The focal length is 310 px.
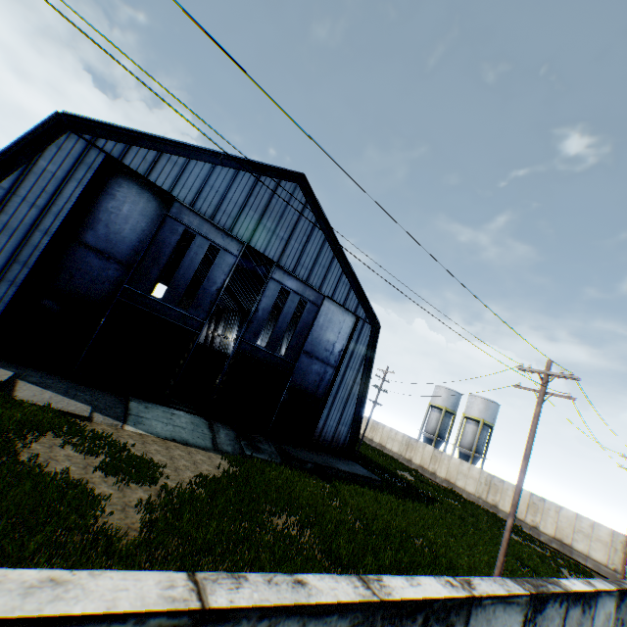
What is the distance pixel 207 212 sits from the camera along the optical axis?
18.4 meters

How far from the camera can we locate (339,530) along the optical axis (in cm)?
1202

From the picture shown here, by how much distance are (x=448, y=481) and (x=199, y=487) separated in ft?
118

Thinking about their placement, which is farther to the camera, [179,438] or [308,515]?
[179,438]

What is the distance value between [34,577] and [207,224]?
1887 centimetres

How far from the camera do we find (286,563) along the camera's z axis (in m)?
8.48

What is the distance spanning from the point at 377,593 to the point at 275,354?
1930cm

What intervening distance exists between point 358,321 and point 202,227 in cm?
1333

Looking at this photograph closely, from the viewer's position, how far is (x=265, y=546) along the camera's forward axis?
8.91 m

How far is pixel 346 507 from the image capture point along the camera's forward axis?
14.7 meters

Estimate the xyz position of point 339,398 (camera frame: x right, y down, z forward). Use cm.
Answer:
(203, 661, 2447)

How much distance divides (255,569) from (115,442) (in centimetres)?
721

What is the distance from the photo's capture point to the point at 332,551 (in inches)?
397

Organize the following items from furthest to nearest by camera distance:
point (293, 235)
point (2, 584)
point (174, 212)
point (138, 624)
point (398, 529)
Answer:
1. point (293, 235)
2. point (174, 212)
3. point (398, 529)
4. point (138, 624)
5. point (2, 584)

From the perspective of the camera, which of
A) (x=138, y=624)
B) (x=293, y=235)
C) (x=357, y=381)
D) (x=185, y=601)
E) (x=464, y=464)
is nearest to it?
(x=138, y=624)

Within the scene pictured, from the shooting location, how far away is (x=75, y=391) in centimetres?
1391

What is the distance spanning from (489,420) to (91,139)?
50.7 metres

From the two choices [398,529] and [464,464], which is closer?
[398,529]

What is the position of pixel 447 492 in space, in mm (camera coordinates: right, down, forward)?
(14157, 18927, 33188)

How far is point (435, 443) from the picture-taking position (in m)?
47.0

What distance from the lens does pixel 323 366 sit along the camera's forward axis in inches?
925

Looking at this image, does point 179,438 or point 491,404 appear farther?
point 491,404

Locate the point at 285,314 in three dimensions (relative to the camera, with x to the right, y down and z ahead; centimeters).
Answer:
(-190, 10, 2133)
